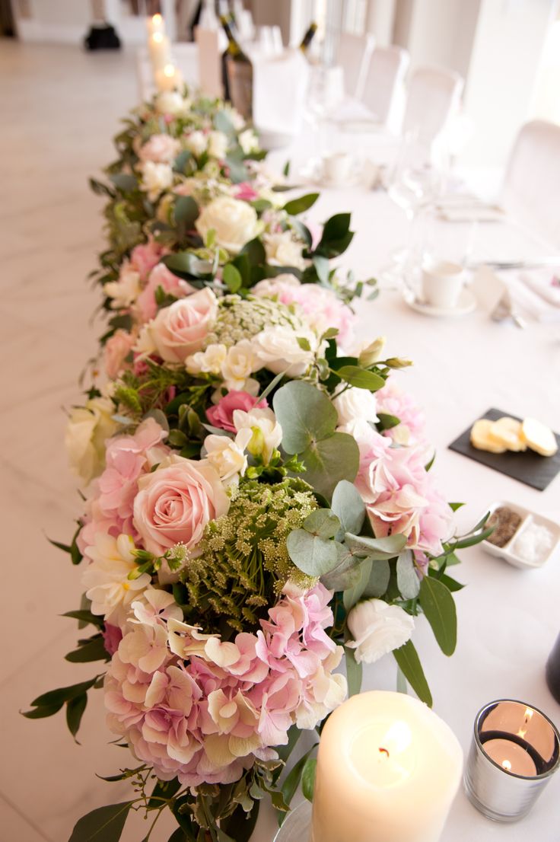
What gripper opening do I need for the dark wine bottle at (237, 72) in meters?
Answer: It measures about 0.07m.
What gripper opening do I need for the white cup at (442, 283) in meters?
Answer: It measures about 0.07m.
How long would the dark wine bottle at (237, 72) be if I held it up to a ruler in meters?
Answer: 0.26m, roughly.
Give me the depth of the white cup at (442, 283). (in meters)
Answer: The camera is 1.51m from the white cup at (442, 283).
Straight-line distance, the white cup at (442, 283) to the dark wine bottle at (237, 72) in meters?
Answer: approx 1.06m
